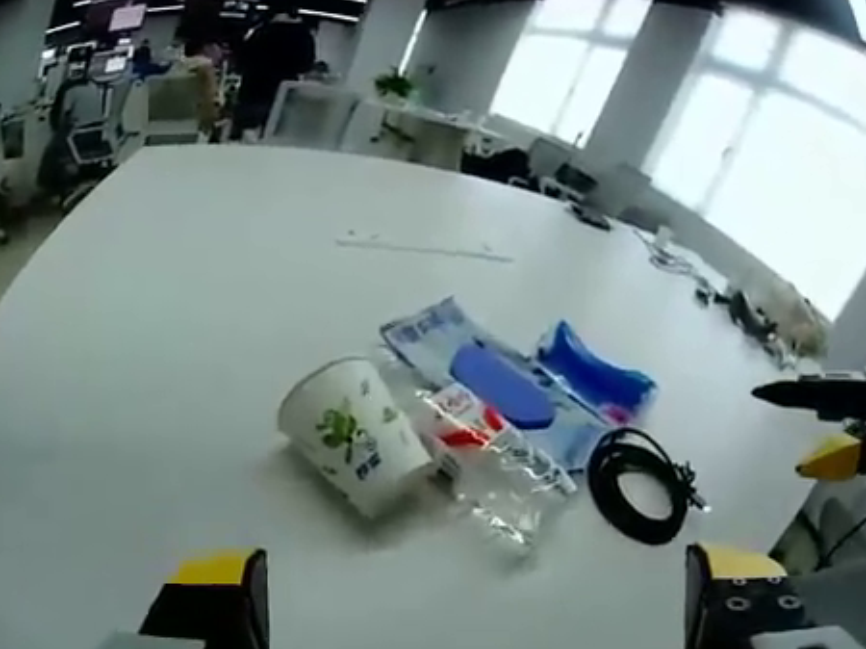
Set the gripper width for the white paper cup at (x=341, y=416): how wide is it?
The white paper cup at (x=341, y=416): about 6 centimetres.
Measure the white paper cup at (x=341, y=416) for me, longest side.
Estimated 9 centimetres.
